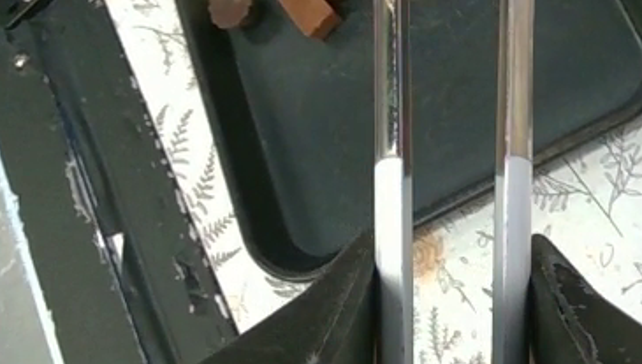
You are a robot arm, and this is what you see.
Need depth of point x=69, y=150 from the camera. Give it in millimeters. approximately 533 millimeters
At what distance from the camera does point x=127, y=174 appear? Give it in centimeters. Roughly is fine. approximately 51 centimeters
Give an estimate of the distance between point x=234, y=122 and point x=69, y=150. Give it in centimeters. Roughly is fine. approximately 14 centimeters
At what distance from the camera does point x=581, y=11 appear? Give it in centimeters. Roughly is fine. approximately 36 centimeters
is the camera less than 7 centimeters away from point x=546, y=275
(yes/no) no
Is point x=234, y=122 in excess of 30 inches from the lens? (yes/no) no
